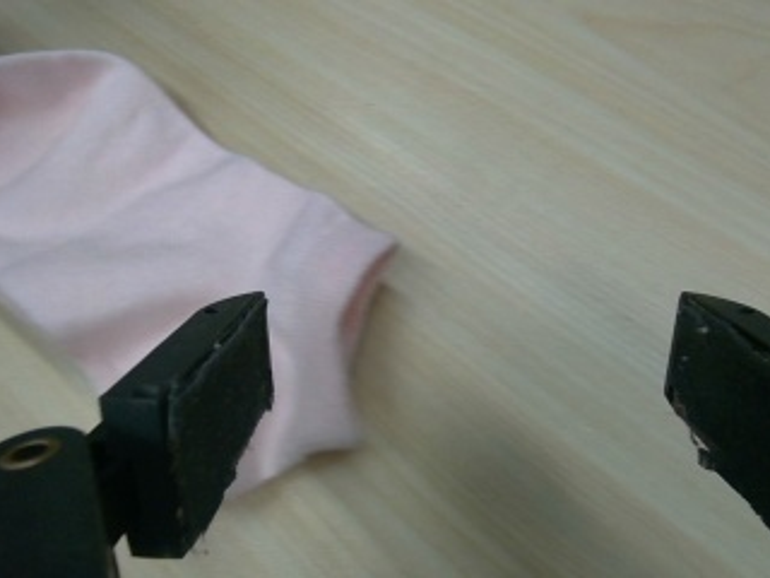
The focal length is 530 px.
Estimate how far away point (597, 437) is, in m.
0.143
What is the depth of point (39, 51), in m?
0.216
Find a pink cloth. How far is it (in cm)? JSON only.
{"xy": [114, 222], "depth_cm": 18.1}
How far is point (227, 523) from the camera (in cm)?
14.2
